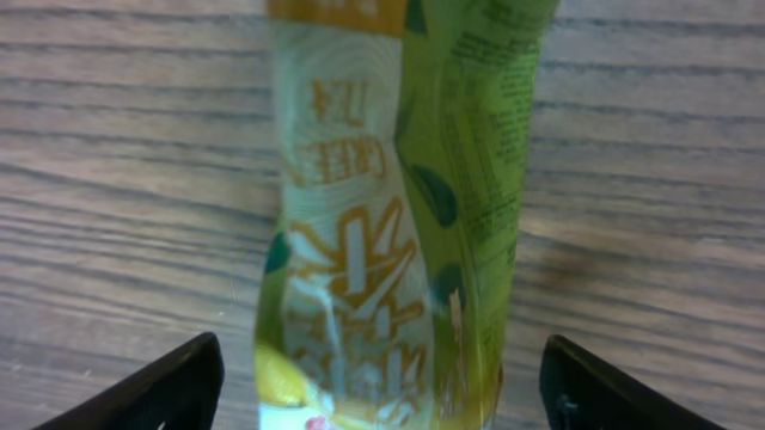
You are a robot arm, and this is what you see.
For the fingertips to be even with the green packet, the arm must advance 0.3 inches.
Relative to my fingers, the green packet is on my right.
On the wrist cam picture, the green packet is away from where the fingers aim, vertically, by 2.0 inches up.
